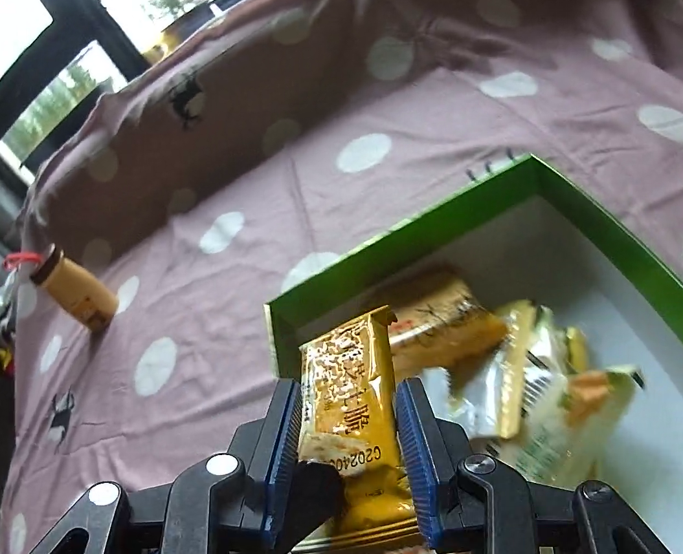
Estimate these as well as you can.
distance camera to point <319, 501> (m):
0.10
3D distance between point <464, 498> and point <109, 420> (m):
0.43
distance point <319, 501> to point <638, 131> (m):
0.40
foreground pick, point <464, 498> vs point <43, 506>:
point <464, 498>
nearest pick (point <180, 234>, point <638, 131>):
point <638, 131>
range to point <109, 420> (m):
0.37
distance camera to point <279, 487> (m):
0.07
